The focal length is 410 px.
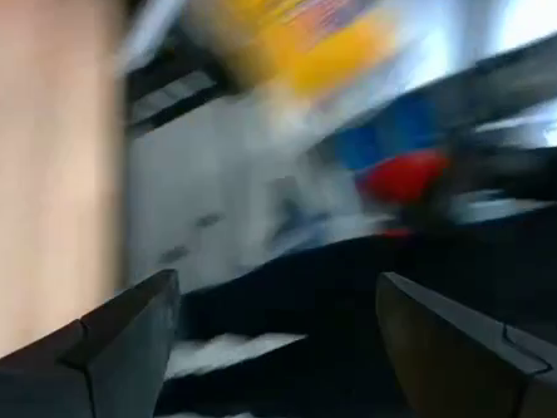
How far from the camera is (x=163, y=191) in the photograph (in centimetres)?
174.5

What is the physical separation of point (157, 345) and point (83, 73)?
419 millimetres

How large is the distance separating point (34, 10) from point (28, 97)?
0.102m

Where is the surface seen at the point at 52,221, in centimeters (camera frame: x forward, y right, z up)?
(33.5, -19.8, -1.1)

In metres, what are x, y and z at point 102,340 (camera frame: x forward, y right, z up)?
(0.064, -0.029, -0.022)

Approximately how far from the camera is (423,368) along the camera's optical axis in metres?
0.086

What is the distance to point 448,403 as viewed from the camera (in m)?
0.078

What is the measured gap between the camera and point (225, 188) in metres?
2.238

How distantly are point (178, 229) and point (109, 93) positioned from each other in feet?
4.482

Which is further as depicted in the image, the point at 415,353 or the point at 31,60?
the point at 31,60

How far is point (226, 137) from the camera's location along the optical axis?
2.429m

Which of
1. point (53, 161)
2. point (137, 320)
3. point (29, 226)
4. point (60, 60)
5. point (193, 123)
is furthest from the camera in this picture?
point (193, 123)

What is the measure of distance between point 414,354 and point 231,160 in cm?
236.3

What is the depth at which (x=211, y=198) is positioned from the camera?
2.084 meters

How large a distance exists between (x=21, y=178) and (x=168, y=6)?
29.9cm

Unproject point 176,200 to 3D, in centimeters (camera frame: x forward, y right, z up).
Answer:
(181.6, -46.9, 4.0)

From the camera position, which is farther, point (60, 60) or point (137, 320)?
point (60, 60)

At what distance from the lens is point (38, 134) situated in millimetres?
347

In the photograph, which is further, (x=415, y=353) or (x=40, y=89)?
(x=40, y=89)

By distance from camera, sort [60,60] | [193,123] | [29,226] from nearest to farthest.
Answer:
[29,226] < [60,60] < [193,123]

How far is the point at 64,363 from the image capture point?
2.20 inches

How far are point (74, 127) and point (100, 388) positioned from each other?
0.389m

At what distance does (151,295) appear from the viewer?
85 mm
